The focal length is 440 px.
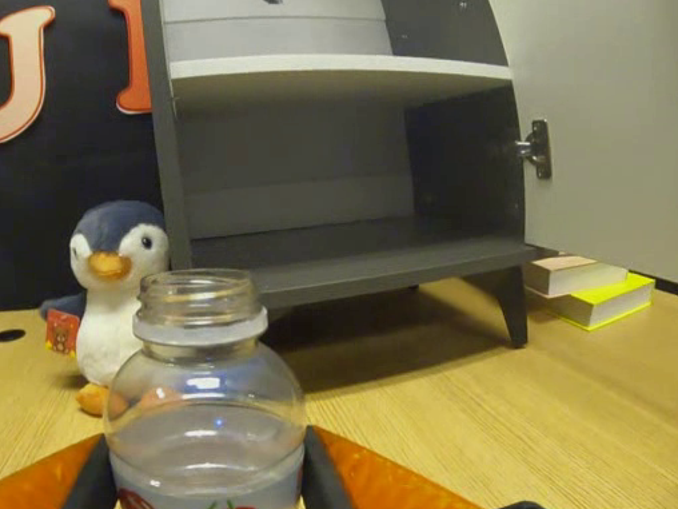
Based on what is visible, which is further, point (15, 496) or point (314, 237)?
point (314, 237)

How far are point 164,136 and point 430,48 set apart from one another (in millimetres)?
435

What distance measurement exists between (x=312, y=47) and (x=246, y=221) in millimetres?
325

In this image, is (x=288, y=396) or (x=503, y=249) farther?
(x=503, y=249)

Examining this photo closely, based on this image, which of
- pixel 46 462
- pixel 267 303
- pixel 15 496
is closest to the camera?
pixel 15 496

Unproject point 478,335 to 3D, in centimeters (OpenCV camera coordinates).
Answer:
(18.8, 11.7, 53.7)

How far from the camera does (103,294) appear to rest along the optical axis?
14.05 inches

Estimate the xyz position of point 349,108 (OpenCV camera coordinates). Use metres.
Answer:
(0.025, -0.243, 0.615)

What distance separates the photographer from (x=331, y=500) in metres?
0.10

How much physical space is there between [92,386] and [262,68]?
1.238ft

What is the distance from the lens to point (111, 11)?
0.63m

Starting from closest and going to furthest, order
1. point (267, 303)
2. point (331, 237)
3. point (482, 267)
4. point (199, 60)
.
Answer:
point (199, 60) < point (267, 303) < point (482, 267) < point (331, 237)

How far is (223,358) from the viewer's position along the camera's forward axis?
10.8 centimetres

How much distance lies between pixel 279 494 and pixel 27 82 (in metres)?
0.87

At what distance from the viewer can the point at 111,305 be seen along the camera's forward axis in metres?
0.36

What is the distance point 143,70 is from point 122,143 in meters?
0.17

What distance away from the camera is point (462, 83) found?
415 mm

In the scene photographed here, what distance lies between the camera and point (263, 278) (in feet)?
1.26

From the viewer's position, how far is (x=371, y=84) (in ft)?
1.36

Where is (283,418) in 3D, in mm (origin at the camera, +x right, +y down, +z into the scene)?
(-13, 52, 113)

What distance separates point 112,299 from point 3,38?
72.3 cm

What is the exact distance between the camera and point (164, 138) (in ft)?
0.95

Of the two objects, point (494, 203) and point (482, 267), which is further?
point (494, 203)
